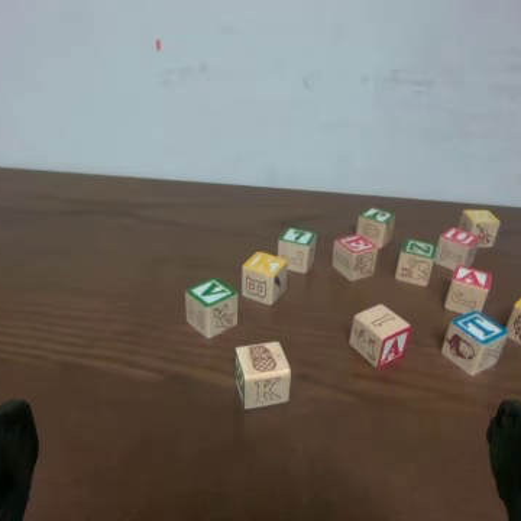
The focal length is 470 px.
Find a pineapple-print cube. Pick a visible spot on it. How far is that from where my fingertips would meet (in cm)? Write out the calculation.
Where the fingertips would meet: pixel (254, 427), depth ≈ 9.5 cm
Pineapple-print cube: pixel (261, 368), depth ≈ 29.5 cm
Ahead = object depth - fingertip depth = 29.5 - 9.5 = 20.0 cm
Right of the fingertips ≈ 0.2 cm
Down from the fingertips ≈ 3.3 cm
Total distance = sqrt(ahead^2 + right^2 + down^2) = sqrt(20.0^2 + 0.2^2 + 3.3^2) = 20.3 cm
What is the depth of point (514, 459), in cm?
8.7
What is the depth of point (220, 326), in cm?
36.4
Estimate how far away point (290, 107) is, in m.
0.57
